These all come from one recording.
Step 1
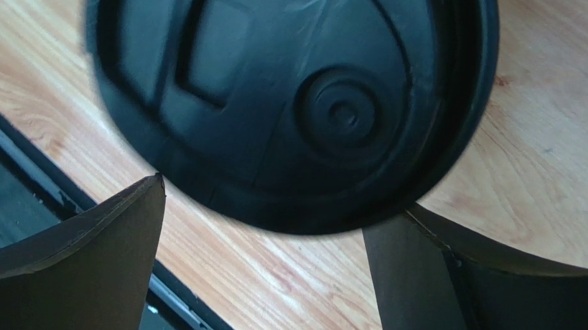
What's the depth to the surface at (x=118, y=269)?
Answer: 10.4 cm
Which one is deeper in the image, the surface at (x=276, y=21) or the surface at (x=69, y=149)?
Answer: the surface at (x=69, y=149)
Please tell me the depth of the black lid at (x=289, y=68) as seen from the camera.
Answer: 7.8 cm
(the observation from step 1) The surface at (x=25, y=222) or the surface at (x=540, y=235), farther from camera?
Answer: the surface at (x=25, y=222)
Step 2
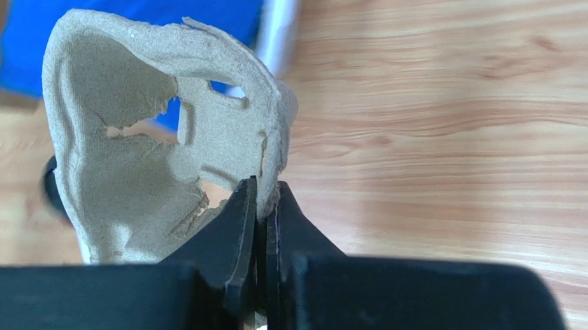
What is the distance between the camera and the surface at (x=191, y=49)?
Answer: 10.6 cm
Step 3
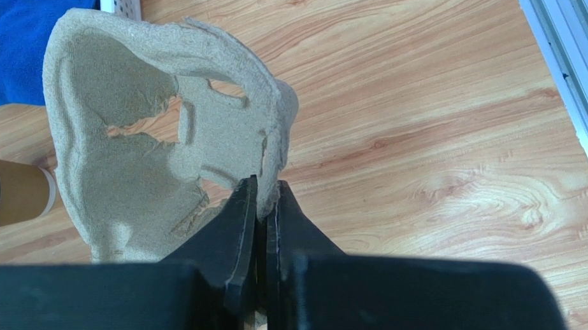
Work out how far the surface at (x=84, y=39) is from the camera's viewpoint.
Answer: 12.8 cm
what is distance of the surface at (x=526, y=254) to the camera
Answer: 34.6 cm
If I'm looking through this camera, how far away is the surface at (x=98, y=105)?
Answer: 14.5 cm
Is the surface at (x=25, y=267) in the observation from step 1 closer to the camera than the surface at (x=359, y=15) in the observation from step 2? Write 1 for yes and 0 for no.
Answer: 1
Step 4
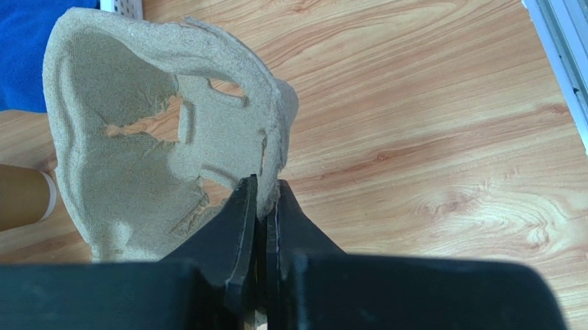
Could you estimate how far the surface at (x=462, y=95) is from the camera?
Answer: 35.5 cm
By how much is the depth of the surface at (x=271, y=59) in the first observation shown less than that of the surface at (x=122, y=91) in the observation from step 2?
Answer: 7.1 cm
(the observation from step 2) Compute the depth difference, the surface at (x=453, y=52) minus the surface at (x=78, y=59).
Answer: 21.9 cm
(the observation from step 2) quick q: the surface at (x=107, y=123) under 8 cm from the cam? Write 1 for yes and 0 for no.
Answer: 0
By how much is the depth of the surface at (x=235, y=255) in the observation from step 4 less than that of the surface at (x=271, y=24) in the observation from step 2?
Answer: 22.4 cm
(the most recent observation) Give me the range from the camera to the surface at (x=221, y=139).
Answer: 16.1 cm
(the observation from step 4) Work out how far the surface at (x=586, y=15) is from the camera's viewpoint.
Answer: 35.0 cm
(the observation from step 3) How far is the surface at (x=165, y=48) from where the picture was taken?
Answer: 11.0 cm
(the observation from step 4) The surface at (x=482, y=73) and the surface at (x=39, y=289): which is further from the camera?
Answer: the surface at (x=482, y=73)
